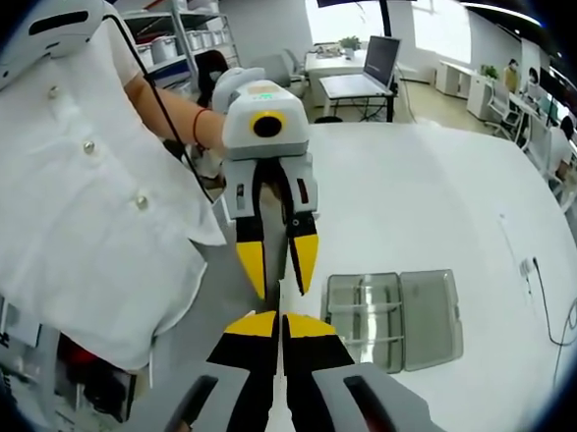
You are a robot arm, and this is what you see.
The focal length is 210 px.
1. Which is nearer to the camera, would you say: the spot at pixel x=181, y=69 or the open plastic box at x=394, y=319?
open plastic box at x=394, y=319
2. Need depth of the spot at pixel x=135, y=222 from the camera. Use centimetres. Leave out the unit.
17.0
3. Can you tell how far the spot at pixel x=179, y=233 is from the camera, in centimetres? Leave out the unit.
22.4
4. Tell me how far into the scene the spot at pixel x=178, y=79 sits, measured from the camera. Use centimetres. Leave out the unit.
148.8
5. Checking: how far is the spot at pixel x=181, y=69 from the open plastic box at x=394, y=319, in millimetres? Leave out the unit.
2355
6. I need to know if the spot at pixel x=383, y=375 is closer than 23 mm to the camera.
no
